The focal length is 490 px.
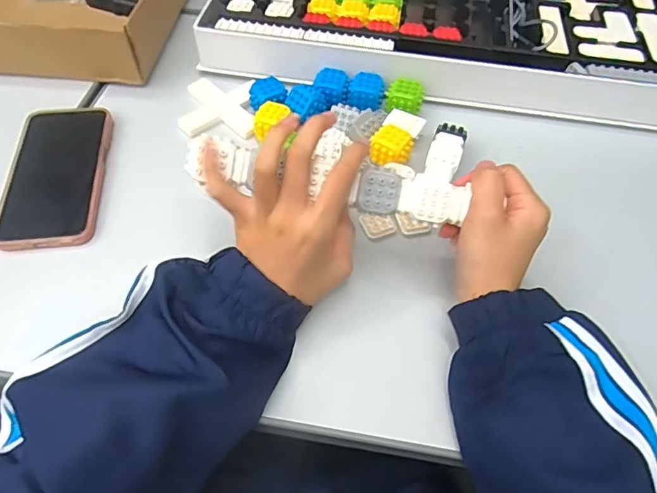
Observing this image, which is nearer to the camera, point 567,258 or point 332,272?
point 332,272

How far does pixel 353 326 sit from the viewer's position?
0.392 metres

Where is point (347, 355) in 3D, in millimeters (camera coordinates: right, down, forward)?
(15, 85, 381)

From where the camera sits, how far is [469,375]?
33.2 centimetres

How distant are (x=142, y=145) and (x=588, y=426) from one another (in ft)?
1.497

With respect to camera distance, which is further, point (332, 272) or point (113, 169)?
point (113, 169)

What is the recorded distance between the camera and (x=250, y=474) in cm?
39.6

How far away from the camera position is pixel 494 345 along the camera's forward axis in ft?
1.061

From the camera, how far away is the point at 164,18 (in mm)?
583

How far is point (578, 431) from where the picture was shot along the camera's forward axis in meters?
0.294

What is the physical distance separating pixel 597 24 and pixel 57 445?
0.666m

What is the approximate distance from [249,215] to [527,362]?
0.208 m

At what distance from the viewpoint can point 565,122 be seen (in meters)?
0.534

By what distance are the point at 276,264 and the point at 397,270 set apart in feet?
0.411

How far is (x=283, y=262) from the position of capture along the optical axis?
0.341 meters

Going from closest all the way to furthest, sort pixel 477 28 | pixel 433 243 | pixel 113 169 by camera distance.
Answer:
pixel 433 243, pixel 113 169, pixel 477 28

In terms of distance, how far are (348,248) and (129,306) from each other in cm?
16.6

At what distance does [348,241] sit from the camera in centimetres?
38.5

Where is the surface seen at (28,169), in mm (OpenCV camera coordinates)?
(-287, -73, 465)

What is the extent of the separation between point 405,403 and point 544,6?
50.0 centimetres

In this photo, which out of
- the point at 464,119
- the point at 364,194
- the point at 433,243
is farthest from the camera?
the point at 464,119

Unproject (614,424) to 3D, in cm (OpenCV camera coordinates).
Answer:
(17.8, 11.1, 30.4)

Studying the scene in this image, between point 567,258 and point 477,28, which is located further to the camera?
point 477,28
